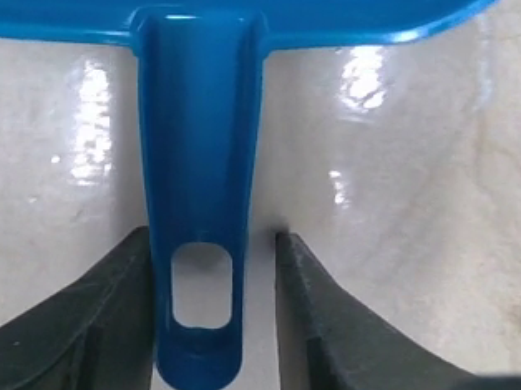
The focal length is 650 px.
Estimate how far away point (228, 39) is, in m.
0.12
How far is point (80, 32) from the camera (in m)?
0.11
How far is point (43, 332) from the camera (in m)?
0.09
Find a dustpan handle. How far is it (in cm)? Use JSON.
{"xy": [199, 62], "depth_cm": 12.1}
